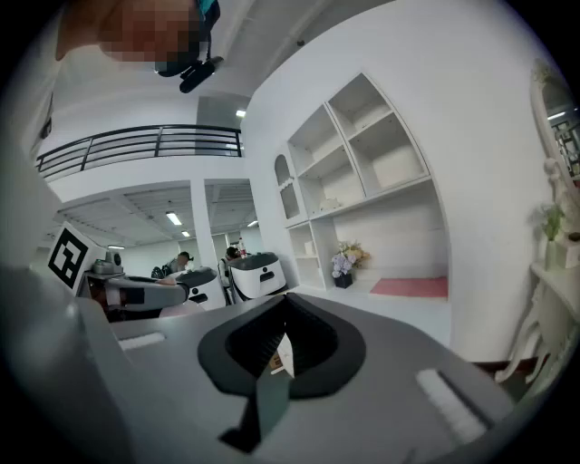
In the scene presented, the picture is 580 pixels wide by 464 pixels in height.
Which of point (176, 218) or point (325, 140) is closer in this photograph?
point (325, 140)

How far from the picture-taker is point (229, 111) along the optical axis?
100.64 inches

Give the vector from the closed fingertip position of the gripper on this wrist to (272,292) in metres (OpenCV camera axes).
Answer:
(-0.155, 0.571, 1.204)

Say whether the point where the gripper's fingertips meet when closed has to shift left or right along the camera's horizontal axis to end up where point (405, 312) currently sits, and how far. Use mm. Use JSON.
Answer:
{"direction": "right", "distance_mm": 486}

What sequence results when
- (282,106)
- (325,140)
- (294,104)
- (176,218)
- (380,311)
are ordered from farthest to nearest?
(176,218) → (282,106) → (294,104) → (325,140) → (380,311)

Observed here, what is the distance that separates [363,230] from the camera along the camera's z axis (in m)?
0.843

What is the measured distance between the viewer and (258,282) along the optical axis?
127.6 centimetres

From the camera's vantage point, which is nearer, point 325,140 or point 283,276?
point 325,140

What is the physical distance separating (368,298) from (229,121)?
14.038ft

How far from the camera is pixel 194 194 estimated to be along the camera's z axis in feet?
5.576

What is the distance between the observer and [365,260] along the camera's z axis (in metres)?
0.857

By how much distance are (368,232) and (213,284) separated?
132.9 cm

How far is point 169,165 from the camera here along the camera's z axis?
1.517 meters

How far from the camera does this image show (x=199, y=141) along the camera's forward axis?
1.955 m

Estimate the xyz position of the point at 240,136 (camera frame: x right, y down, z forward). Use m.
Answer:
(-0.920, -1.817, 2.266)

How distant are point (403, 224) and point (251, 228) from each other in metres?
4.581

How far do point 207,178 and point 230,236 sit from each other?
3.250m

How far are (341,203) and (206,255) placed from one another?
68.35 inches

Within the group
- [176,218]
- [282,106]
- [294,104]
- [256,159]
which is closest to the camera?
[294,104]

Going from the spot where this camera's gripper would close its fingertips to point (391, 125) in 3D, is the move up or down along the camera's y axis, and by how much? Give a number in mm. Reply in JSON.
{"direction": "up", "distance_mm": 549}

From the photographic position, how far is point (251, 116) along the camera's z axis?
1.802 metres

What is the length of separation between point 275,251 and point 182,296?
5.662 ft

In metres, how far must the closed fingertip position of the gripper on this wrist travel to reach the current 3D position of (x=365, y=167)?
0.766

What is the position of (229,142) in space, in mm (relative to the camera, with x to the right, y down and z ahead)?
(-1088, -1632, 2182)

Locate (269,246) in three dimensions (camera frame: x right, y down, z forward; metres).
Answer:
(-0.270, 0.224, 1.951)

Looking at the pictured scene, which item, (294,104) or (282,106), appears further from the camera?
(282,106)

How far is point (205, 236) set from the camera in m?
1.708
